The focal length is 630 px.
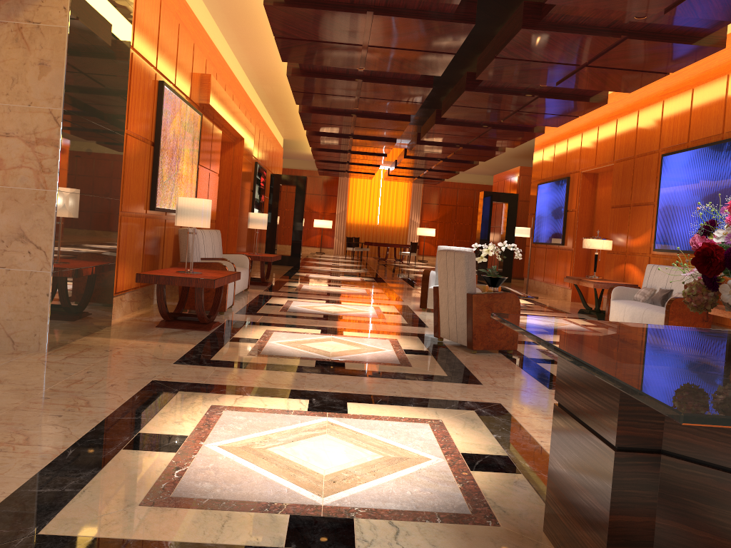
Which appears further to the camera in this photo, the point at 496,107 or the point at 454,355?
the point at 496,107

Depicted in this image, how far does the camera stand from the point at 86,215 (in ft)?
17.0

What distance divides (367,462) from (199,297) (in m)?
3.41

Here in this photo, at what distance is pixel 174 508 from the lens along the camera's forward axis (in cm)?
232

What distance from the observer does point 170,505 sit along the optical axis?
2.34m

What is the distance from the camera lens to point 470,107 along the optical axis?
10.5m

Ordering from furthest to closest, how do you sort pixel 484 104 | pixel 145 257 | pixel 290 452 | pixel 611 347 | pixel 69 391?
pixel 484 104, pixel 145 257, pixel 69 391, pixel 290 452, pixel 611 347

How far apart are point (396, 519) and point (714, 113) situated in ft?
25.9

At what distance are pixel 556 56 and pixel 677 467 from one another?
20.8 feet

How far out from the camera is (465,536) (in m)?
2.27

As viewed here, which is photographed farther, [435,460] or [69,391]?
[69,391]

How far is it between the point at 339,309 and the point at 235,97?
5.36m

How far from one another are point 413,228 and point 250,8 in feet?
66.8

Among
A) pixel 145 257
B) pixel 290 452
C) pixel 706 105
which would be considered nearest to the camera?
pixel 290 452

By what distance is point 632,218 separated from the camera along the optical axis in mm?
10338

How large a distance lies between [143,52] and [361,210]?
22.5 m

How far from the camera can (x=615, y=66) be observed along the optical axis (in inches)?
298

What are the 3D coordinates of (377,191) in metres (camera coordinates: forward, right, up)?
(28.96, 0.54, 2.62)

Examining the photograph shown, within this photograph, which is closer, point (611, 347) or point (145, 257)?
point (611, 347)

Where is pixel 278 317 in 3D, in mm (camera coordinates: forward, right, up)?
(7421, -1026, -804)

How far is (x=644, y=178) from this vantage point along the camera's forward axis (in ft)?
33.0

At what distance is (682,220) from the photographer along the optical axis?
8.76 m

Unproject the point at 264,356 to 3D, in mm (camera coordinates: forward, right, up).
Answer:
(5135, -820, -875)
